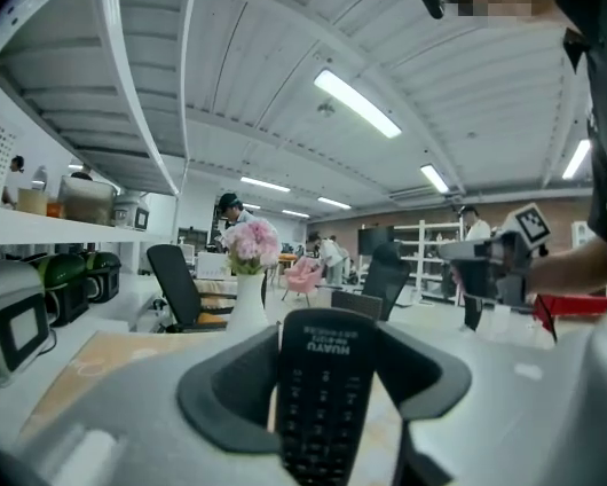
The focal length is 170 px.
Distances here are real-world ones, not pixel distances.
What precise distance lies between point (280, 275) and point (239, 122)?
3.830m

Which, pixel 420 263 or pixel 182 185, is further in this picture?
pixel 420 263

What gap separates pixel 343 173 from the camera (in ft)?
11.562

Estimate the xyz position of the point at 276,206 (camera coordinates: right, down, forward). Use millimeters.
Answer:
(-846, -1124, 5347)

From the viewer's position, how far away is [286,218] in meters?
5.707

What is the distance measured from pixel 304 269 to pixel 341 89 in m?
3.092

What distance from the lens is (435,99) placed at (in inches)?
52.85

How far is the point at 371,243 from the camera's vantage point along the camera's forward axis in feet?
13.041

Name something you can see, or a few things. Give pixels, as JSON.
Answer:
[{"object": "remote control", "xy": [321, 409]}]

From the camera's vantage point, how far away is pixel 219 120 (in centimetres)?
222.0

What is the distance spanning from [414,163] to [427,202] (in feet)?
5.244

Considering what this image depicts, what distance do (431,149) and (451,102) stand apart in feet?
3.678

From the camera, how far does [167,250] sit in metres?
0.830

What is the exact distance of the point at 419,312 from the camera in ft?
8.943

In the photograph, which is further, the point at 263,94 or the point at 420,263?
the point at 420,263

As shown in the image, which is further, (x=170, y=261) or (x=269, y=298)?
(x=269, y=298)

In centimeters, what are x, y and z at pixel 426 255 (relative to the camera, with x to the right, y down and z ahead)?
(316.5, 32.1, 383.1)

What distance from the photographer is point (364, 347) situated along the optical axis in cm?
8.3
